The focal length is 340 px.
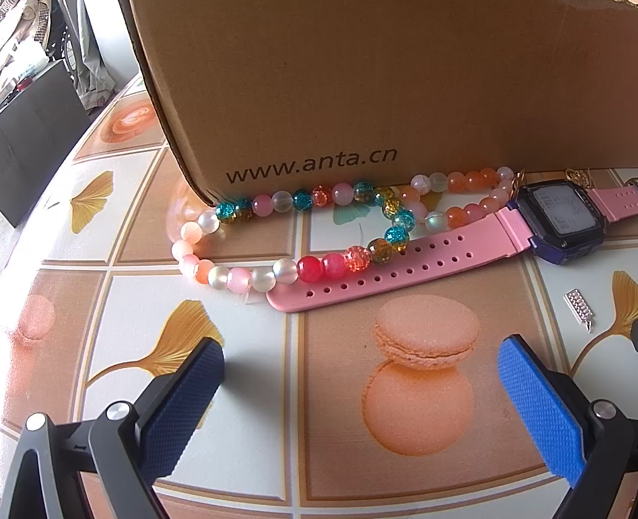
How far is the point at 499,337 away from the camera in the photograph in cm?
11.3

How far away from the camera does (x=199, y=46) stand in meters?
0.10

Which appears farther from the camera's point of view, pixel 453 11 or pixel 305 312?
pixel 305 312

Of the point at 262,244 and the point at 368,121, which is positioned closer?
the point at 368,121

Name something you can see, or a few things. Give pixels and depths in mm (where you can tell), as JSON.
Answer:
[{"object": "brown cardboard box", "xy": [403, 72], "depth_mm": 107}, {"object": "colourful bead necklace", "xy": [302, 232]}, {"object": "table", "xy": [403, 514], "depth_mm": 85}, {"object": "pink-strapped watch", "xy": [560, 219], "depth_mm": 122}, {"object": "dark board", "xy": [21, 144]}]

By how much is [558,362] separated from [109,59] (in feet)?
6.43

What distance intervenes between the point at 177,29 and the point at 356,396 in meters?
0.14

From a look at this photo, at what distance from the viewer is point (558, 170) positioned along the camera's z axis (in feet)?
0.50

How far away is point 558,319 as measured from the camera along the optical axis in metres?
0.11

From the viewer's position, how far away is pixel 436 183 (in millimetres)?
152

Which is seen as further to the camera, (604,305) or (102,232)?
(102,232)

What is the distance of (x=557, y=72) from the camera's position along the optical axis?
0.329ft

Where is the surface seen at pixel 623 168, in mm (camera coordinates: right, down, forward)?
(206, -61, 153)

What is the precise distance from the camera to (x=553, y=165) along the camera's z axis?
15.0 cm

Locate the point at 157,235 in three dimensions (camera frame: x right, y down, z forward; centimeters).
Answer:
(-8.7, -1.2, 16.6)

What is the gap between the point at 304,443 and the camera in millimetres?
104

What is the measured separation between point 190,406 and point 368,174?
0.12 metres

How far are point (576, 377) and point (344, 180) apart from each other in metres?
0.13
